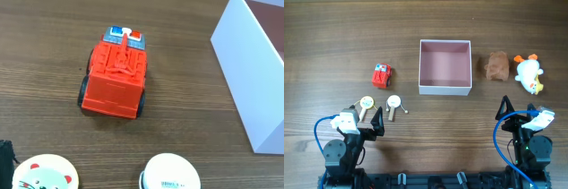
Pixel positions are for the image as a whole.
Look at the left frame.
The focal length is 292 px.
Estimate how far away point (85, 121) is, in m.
0.281
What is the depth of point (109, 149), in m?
0.265
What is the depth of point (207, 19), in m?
0.496
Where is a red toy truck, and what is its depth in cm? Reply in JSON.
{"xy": [116, 73], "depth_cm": 24.5}
